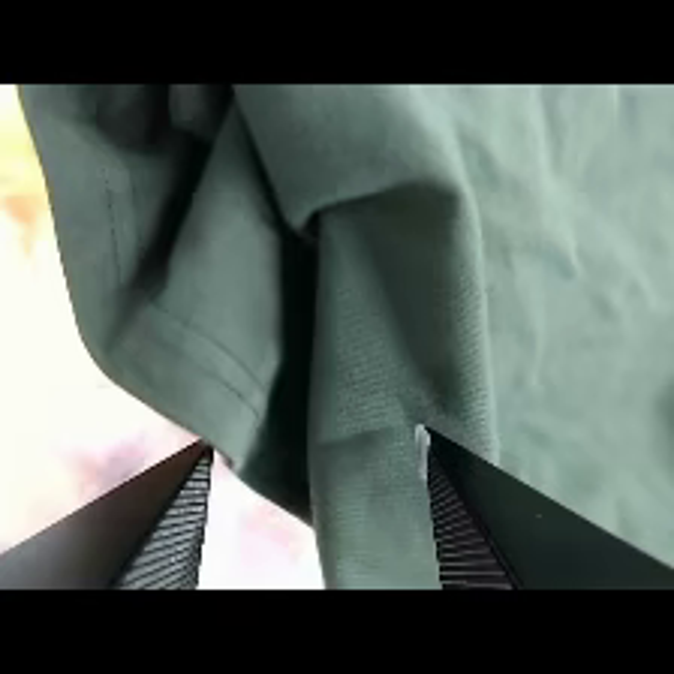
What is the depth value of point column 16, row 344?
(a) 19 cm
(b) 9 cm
a
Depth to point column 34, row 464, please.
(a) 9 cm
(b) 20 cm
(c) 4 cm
b
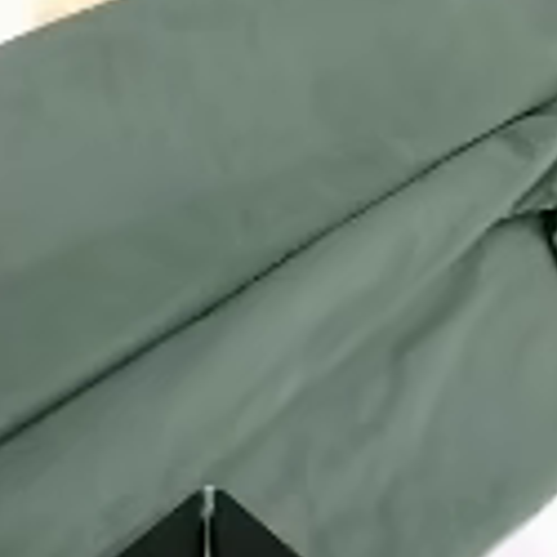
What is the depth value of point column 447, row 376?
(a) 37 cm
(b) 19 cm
a
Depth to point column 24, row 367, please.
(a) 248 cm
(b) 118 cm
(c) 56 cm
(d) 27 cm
d
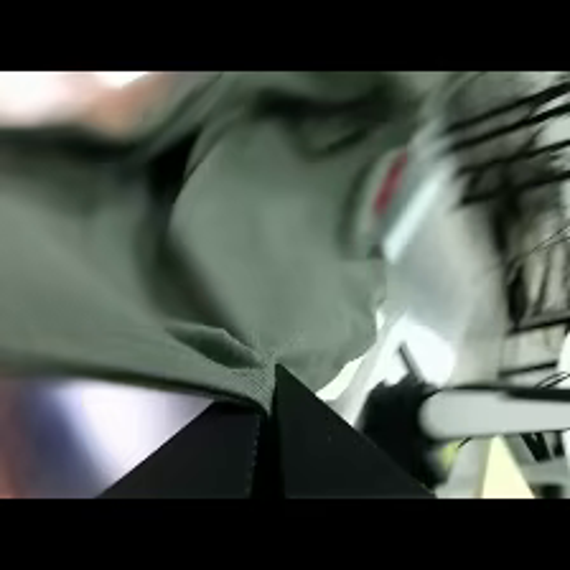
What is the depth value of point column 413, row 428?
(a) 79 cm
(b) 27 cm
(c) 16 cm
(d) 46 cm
a
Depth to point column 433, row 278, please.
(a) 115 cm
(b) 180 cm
a
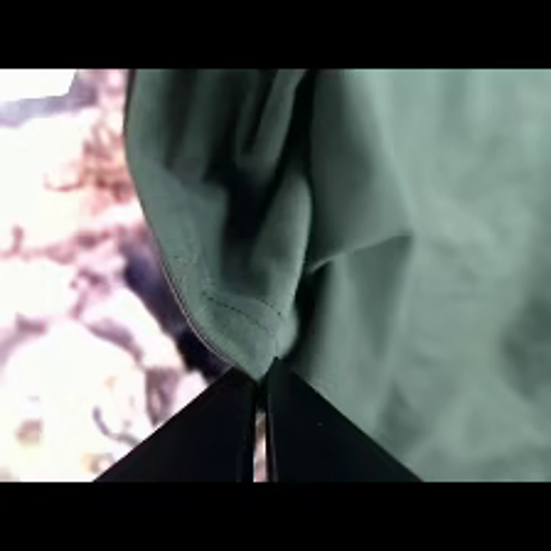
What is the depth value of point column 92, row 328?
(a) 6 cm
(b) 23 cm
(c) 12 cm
b
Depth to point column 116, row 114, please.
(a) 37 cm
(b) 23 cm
b
